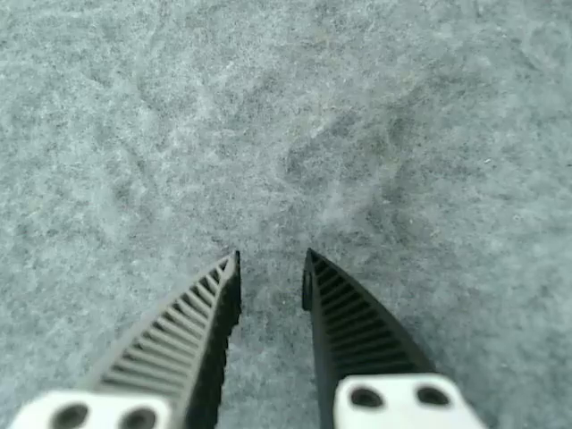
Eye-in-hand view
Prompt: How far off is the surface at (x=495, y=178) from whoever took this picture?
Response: 15.0 cm

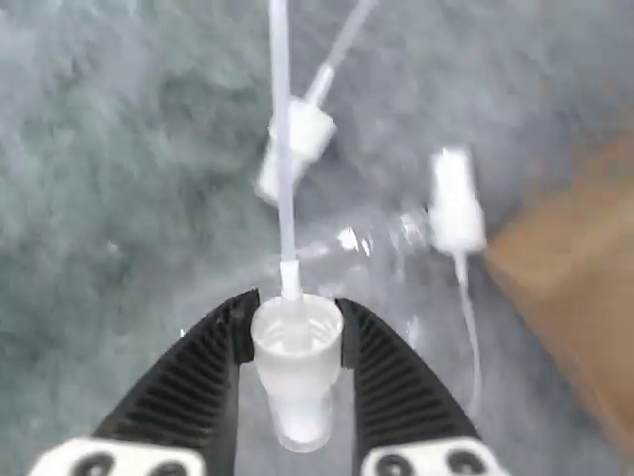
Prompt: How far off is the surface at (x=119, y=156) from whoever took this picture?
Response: 19.7 cm

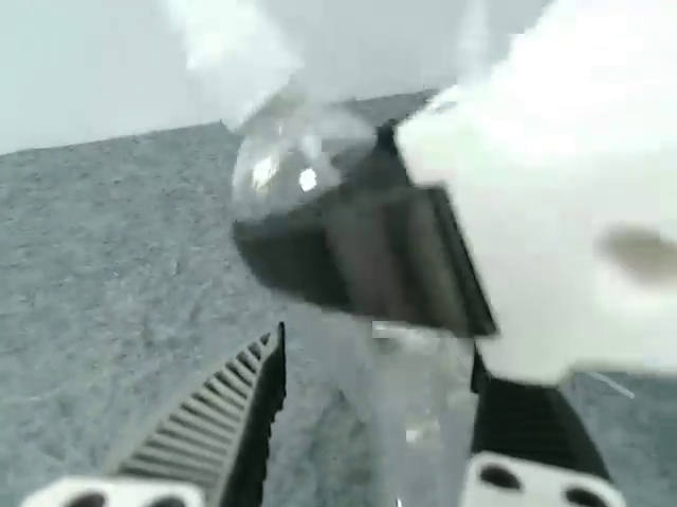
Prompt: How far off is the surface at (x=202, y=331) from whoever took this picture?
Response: 26.2 cm

